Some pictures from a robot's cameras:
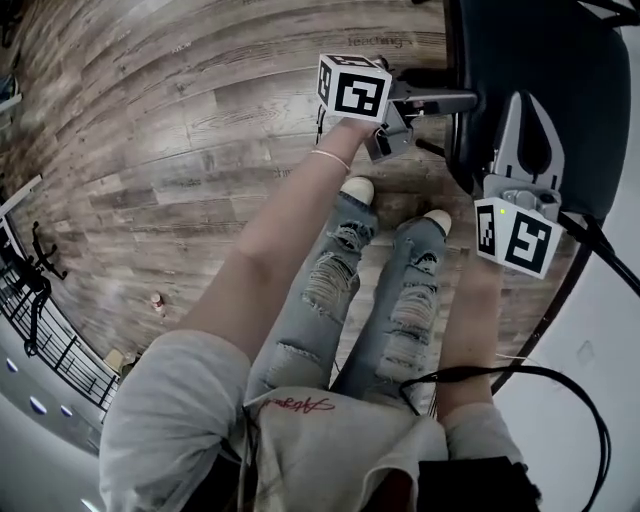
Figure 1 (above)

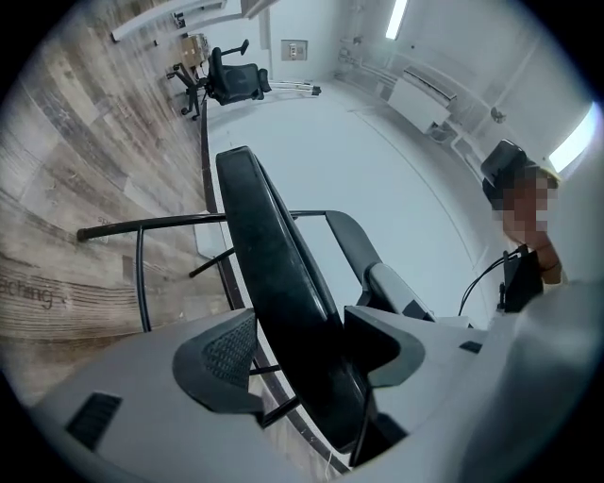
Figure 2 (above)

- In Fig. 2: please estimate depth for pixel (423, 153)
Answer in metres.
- roughly 1.51 m
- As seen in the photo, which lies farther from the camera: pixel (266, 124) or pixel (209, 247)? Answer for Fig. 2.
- pixel (266, 124)
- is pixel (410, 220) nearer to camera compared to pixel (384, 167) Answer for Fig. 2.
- yep
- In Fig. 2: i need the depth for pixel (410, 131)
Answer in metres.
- roughly 1.72 m
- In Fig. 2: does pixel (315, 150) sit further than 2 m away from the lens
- nope
